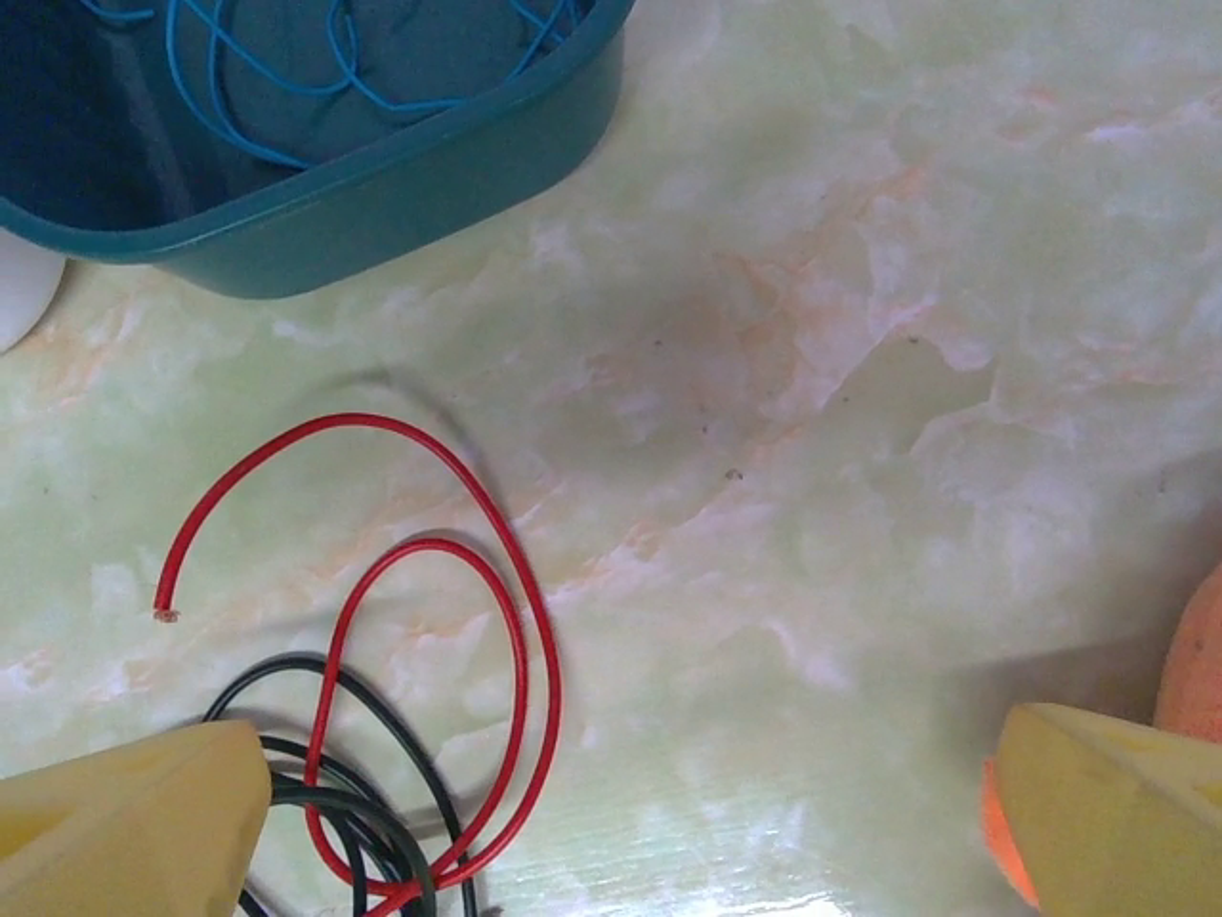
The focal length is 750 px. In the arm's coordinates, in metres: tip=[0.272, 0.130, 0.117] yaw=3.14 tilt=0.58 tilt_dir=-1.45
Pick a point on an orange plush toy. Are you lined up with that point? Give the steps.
Orange plush toy: at (1190, 692)
Going straight down, the gripper lands at: (662, 651)
Error right in the image ≈ 0.114 m
Error up in the image ≈ -0.007 m
Image right, in the arm's axes = (cos(yaw), sin(yaw)) = (cos(3.14), sin(3.14)) = (-1.000, 0.002)
Image up, in the arm's axes = (-sin(yaw), cos(yaw)) = (-0.002, -1.000)
Move = error right × image right + error up × image up = 0.114 × (-1.000, 0.002) + (-0.007) × (-0.002, -1.000) = (-0.114, 0.007) m
Target = tip + move = (0.272, 0.130) + (-0.114, 0.007) = (0.158, 0.137) m
Distance to move = √((-0.114)² + 0.007²) = 0.114 m
Lined up (within 0.02 m)? 0.114 ≥ 0.02, so no
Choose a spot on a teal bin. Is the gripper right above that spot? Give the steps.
Teal bin: at (111, 176)
Going straight down, the gripper lands at: (662, 651)
Error right in the image ≈ -0.145 m
Error up in the image ≈ 0.132 m
Image right, in the arm's axes = (cos(yaw), sin(yaw)) = (cos(3.14), sin(3.14)) = (-1.000, 0.002)
Image up, in the arm's axes = (-sin(yaw), cos(yaw)) = (-0.002, -1.000)
Move = error right × image right + error up × image up = -0.145 × (-1.000, 0.002) + 0.132 × (-0.002, -1.000) = (0.145, -0.132) m
Target = tip + move = (0.272, 0.130) + (0.145, -0.132) = (0.417, -0.002) m
Distance to move = √(0.145² + (-0.132)²) = 0.196 m
Lined up (within 0.02 m)? 0.196 ≥ 0.02, so no
